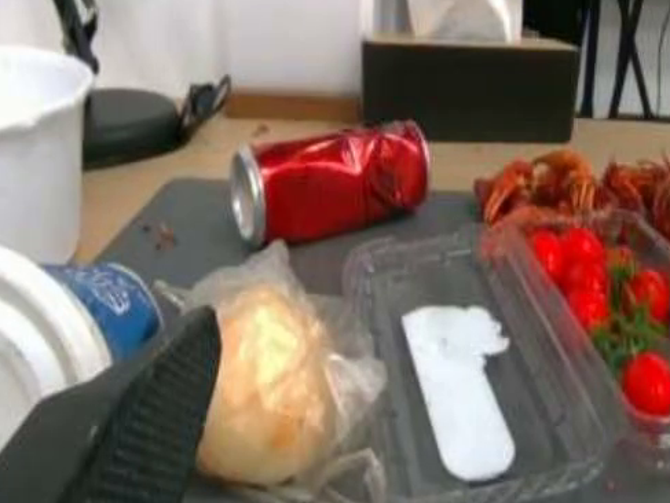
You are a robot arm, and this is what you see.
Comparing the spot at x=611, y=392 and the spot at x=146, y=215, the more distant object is the spot at x=146, y=215.
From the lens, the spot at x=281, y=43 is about 765 mm away.
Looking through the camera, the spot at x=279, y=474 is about 285 mm away.
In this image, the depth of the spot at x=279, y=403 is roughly 282 mm.
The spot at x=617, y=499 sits 276 mm from the camera.
